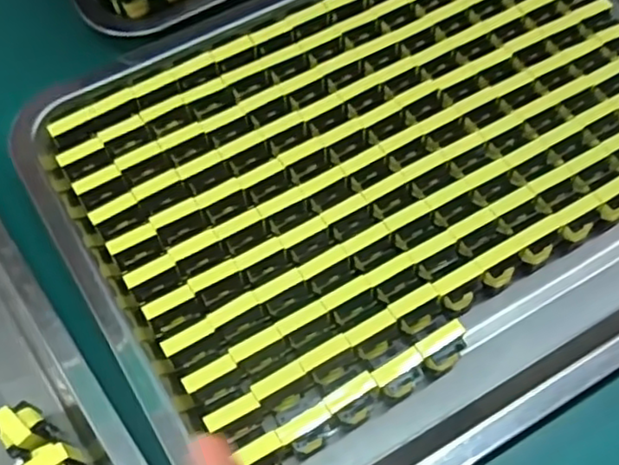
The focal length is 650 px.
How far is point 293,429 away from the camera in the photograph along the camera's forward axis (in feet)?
0.884

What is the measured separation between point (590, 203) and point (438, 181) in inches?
2.98

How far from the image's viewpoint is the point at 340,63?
0.382m

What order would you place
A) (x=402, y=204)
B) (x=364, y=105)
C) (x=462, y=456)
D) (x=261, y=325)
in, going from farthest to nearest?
(x=364, y=105), (x=402, y=204), (x=261, y=325), (x=462, y=456)

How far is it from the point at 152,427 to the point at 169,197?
11.9cm

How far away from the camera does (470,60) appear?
0.387 meters

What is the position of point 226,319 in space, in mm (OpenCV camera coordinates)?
(-38, 41, 299)

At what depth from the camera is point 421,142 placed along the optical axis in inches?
13.98

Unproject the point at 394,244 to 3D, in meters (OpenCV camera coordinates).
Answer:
(0.042, 0.007, 0.323)

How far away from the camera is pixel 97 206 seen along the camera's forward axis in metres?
0.334

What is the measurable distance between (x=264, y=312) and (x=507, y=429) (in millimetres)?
120

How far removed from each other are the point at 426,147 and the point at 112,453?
8.53 inches

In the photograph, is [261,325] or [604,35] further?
[604,35]

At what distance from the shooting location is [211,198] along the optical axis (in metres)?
0.334

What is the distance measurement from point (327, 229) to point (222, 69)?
0.119m

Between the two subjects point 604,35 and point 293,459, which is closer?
point 293,459

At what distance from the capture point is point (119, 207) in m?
0.333

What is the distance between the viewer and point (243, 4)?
42.1cm

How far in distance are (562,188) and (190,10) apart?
0.813ft

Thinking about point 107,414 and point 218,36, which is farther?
point 218,36

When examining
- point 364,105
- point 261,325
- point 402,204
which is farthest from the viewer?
point 364,105

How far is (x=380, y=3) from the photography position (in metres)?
0.410

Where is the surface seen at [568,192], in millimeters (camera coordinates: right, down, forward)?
(131, -19, 336)
